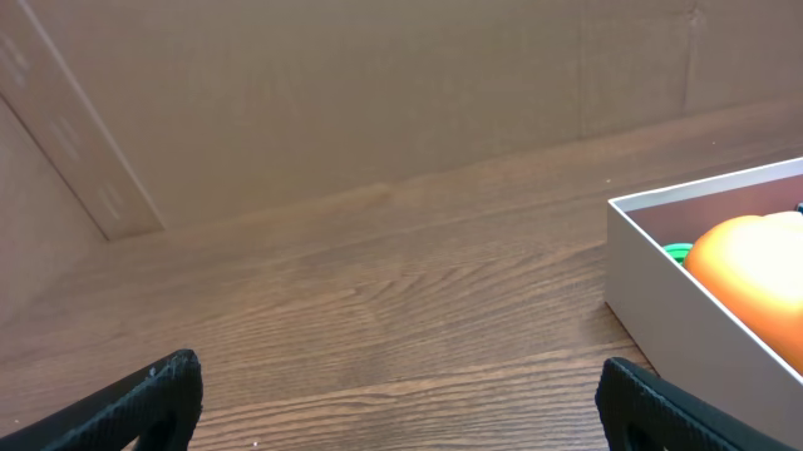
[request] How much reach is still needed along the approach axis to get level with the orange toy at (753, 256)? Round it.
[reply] 11 cm.
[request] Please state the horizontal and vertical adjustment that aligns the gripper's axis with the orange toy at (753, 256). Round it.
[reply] 18 cm to the right and 3 cm down.
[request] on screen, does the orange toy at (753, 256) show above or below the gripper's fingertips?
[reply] Above.
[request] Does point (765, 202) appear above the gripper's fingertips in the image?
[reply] Yes.
